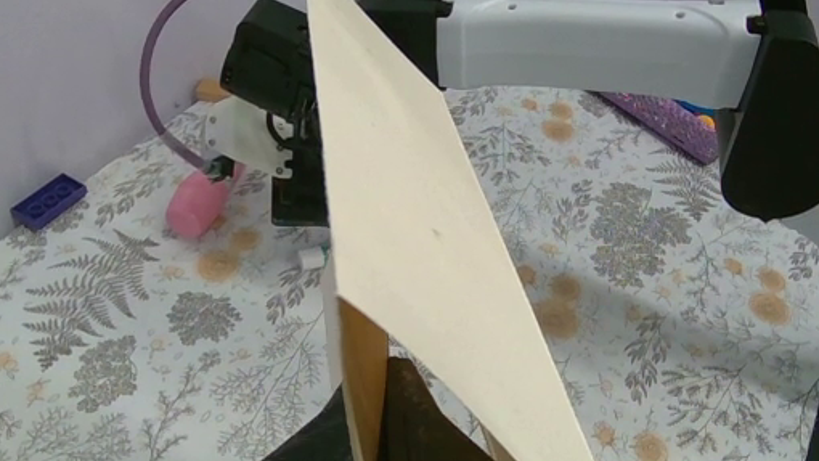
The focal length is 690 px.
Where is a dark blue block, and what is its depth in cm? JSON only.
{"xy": [58, 195], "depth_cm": 65.6}
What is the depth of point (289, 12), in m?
0.47
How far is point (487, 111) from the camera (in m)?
0.83
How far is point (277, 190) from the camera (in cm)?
56.6
